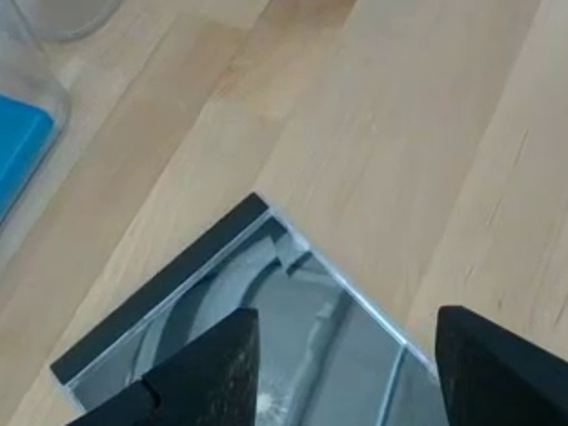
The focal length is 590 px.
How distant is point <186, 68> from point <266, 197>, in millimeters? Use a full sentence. The distance of point <266, 197> from point <186, 68> is about 97 millimeters.
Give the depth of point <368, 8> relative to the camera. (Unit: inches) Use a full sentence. The estimated depth of point <368, 8> from the camera is 13 inches.
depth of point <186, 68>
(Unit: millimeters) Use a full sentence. Measured from the camera, point <186, 68> is 334 millimeters away.
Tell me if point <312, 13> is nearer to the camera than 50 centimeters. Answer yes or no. yes
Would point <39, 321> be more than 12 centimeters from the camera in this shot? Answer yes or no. yes
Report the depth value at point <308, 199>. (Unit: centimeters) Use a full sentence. The z-distance from the camera to point <308, 199> is 29 centimeters.
